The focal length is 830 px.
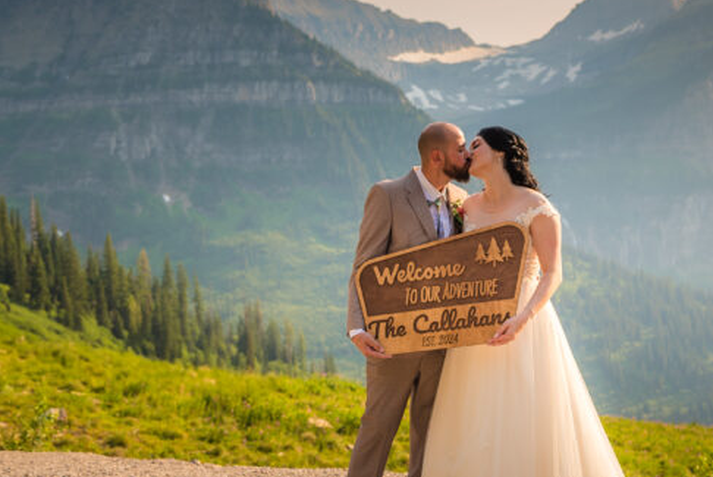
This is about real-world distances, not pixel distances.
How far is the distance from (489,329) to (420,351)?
743 mm

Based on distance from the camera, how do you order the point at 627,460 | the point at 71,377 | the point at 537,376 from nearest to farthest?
the point at 537,376 → the point at 627,460 → the point at 71,377

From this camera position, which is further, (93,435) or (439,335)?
(93,435)

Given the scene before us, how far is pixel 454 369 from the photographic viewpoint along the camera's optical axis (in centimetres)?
765

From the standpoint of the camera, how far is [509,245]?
7.15 m

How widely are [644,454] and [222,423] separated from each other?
9.13 meters

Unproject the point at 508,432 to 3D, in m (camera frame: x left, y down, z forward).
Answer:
(-1.35, 1.70, 7.26)

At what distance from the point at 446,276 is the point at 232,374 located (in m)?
16.0

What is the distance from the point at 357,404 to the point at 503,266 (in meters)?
13.3

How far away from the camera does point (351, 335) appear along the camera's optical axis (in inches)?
305

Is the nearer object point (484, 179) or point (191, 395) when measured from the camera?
point (484, 179)

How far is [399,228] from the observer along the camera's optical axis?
7.90m

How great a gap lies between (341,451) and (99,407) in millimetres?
5493

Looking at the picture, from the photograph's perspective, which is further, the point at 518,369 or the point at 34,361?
the point at 34,361

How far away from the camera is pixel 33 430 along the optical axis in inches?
672

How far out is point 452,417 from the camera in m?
7.58

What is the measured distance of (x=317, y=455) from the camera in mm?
16460

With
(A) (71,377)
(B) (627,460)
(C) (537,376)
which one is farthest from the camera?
(A) (71,377)

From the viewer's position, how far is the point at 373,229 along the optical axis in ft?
26.1

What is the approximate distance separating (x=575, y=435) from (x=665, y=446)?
1329cm

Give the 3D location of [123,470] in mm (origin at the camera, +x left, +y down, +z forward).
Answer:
(3801, 3867, 14703)

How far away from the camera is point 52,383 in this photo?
19939 millimetres

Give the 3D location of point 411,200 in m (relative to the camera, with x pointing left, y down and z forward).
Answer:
(-0.54, -0.36, 7.91)
